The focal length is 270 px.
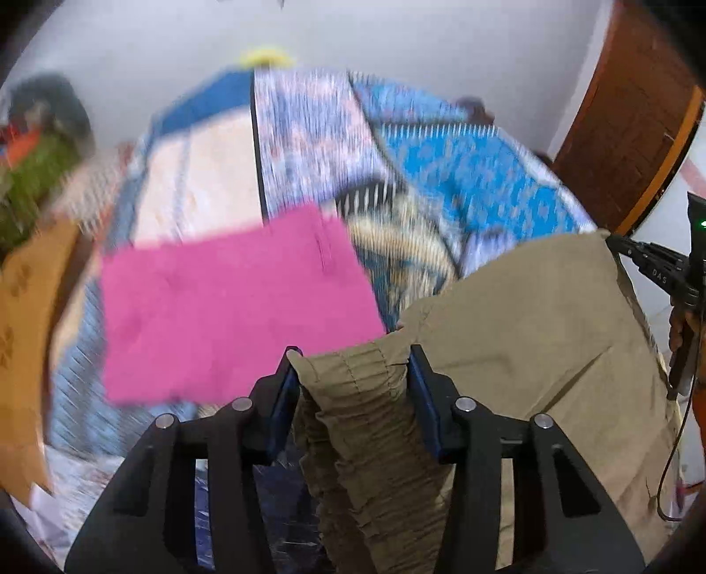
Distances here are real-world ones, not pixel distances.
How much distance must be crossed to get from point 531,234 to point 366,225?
18.6 cm

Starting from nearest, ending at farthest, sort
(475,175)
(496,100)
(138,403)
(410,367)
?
(410,367) < (138,403) < (475,175) < (496,100)

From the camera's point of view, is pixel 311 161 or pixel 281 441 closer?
pixel 281 441

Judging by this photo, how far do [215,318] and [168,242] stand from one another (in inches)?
4.53

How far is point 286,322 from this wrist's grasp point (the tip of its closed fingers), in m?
0.093

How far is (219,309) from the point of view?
21.3 cm

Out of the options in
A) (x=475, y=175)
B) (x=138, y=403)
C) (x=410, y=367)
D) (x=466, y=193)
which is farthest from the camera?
(x=475, y=175)

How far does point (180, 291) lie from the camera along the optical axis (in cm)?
21.6

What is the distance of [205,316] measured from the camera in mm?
207

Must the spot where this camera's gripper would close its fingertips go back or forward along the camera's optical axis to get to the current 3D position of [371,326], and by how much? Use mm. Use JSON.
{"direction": "forward", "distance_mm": 70}

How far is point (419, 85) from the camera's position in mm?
1091

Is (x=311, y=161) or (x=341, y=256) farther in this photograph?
(x=311, y=161)

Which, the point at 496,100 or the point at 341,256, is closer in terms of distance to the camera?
the point at 341,256

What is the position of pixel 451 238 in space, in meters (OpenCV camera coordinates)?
(0.081, -0.039, 0.215)

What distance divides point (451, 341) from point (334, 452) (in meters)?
0.081

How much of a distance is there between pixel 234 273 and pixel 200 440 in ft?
0.634

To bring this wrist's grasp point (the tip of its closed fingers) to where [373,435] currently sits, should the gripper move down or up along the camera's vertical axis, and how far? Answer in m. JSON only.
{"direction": "down", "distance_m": 0.029}

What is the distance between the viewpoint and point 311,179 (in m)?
0.280

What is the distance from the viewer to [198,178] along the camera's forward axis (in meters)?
0.277

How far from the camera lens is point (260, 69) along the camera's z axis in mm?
352

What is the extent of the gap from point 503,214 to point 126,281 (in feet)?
1.349

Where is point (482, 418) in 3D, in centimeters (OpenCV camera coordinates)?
(3.8, 4.0, 6.7)

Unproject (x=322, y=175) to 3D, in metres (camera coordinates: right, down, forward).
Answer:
(-0.035, -0.121, 0.282)

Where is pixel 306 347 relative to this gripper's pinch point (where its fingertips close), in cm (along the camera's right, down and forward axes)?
(-3.6, 1.2, 6.6)

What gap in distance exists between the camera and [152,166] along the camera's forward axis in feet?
0.912

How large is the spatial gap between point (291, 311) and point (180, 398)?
0.393ft

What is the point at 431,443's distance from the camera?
0.069 meters
